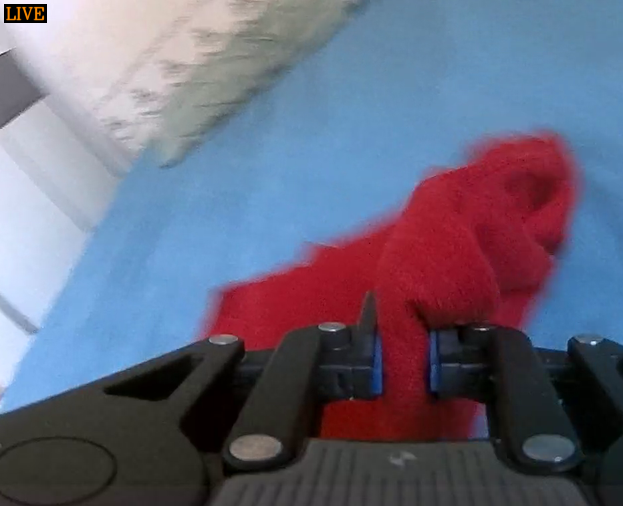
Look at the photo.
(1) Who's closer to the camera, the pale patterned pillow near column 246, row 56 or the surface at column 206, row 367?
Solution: surface at column 206, row 367
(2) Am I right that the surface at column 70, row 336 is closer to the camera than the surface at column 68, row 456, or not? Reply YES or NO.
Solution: NO
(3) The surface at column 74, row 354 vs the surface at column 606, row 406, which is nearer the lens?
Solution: surface at column 606, row 406
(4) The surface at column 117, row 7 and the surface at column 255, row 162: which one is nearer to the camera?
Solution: surface at column 255, row 162
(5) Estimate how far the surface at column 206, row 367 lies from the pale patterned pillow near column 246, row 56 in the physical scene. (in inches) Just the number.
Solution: 43.7
